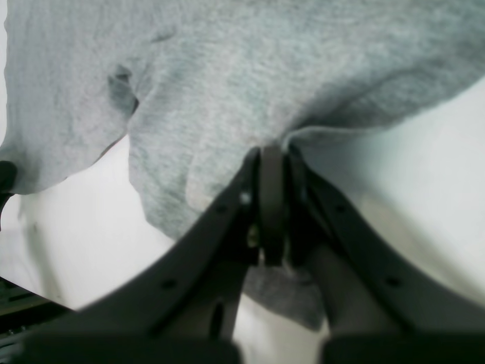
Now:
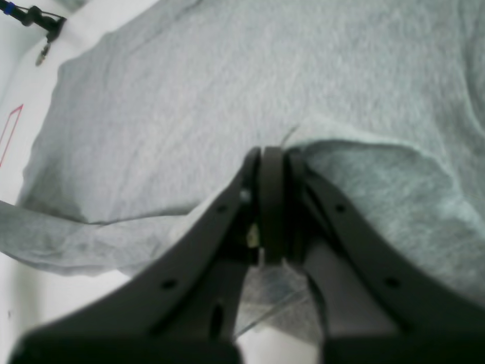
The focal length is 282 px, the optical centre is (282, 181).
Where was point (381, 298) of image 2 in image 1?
on the gripper
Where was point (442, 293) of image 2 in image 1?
on the gripper
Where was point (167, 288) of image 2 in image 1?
on the gripper
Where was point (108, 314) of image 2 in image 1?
on the gripper
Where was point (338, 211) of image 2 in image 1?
on the gripper
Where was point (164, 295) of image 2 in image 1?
on the gripper
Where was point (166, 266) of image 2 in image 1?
on the gripper
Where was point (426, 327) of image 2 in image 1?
on the gripper
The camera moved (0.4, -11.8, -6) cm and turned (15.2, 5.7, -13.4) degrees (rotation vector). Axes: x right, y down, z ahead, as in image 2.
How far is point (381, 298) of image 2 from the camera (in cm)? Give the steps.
Same point in image 1: it moves with the camera, so can't triangulate
Depth by eye ≈ 5.5 cm
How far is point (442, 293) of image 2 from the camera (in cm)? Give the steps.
Same point in image 1: it moves with the camera, so can't triangulate
Depth by eye ≈ 5.5 cm
